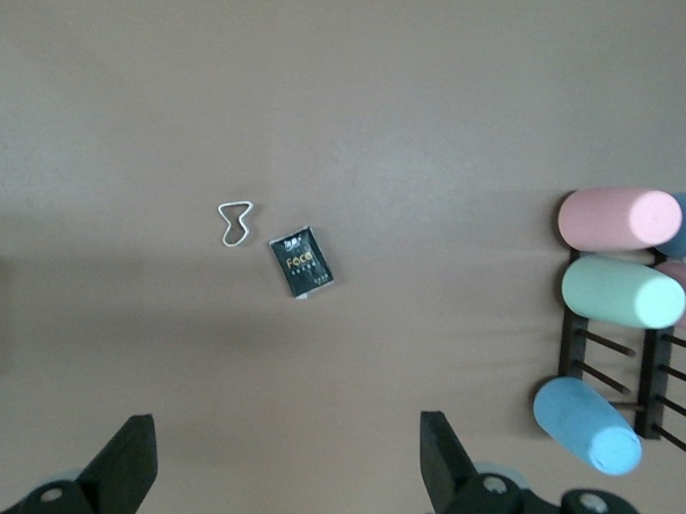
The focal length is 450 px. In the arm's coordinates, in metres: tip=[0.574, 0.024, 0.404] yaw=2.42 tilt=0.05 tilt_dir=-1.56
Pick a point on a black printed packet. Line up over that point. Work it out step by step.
Black printed packet: at (306, 270)
Spot straight below the gripper: (316, 283)
Gap right in the image ≈ -0.012 m
Gap up in the image ≈ 0.016 m
Image right, in the arm's axes = (cos(yaw), sin(yaw)) = (cos(2.42), sin(2.42)) = (-0.751, 0.661)
Image up, in the arm's axes = (-sin(yaw), cos(yaw)) = (-0.661, -0.751)
Move = gap right · image right + gap up · image up = -0.012 · (-0.751, 0.661) + 0.016 · (-0.661, -0.751) = (-0.002, -0.020) m
Target = tip + move = (0.574, 0.024) + (-0.002, -0.020) = (0.572, 0.004) m
Length of the move = √((-0.002)² + (-0.020)²) = 0.02010 m
Already lined up (within 0.02 m)? 0.02010 ≥ 0.02, so no
